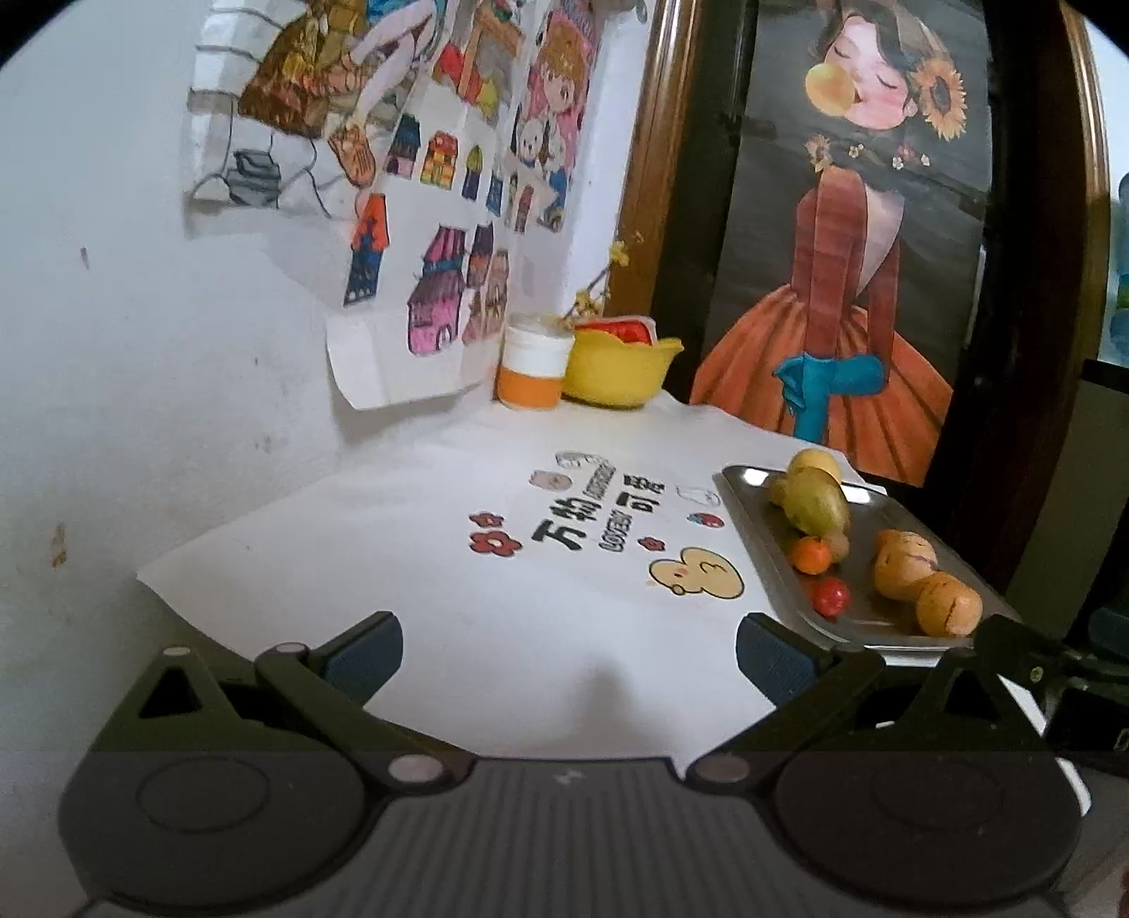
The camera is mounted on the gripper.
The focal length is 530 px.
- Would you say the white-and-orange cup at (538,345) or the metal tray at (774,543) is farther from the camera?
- The white-and-orange cup
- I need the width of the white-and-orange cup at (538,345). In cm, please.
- 7.6 cm
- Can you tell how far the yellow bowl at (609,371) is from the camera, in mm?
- 655 mm
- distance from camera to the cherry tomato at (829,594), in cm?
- 28.2 cm
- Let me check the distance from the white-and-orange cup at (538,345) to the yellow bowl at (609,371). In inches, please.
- 4.5 in
